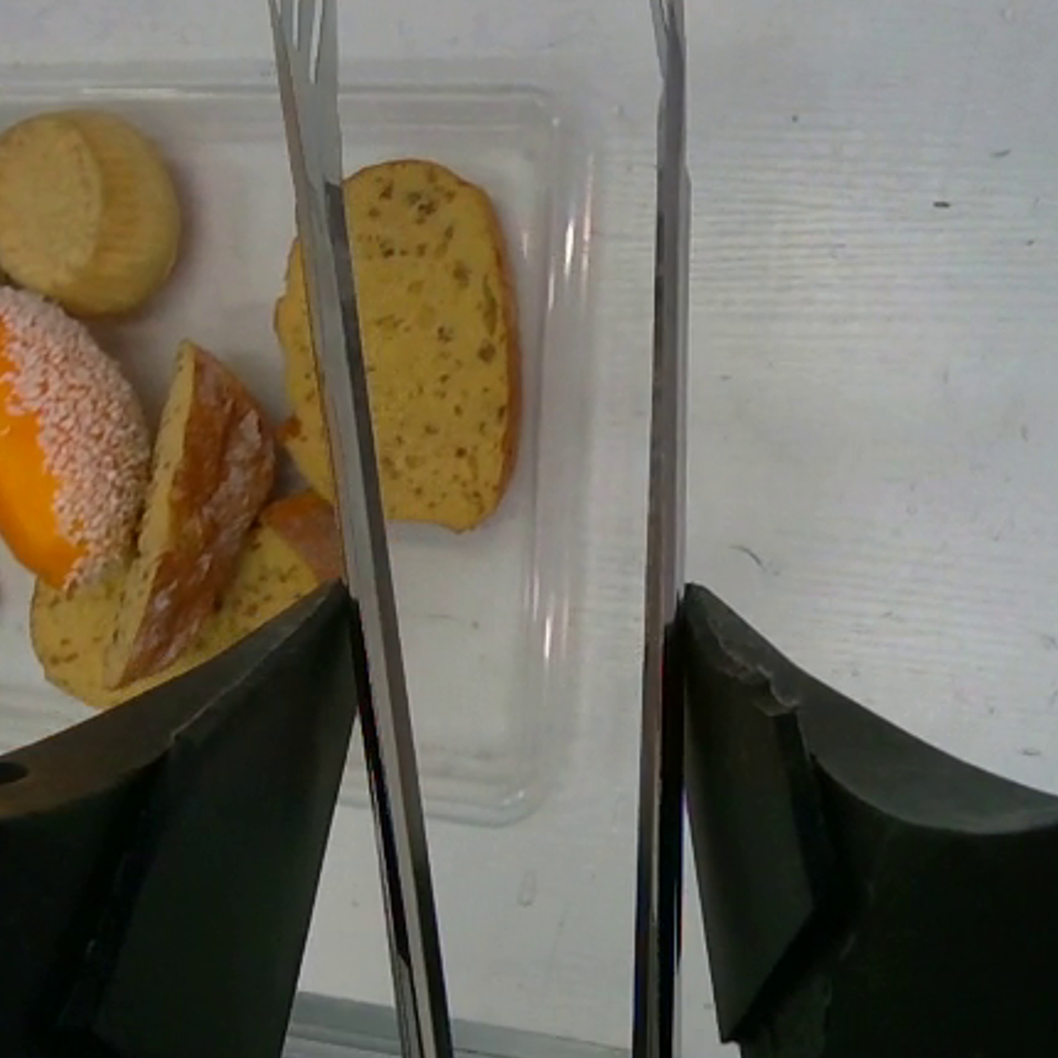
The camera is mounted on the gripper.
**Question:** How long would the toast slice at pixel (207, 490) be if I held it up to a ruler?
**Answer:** 9.2 centimeters.

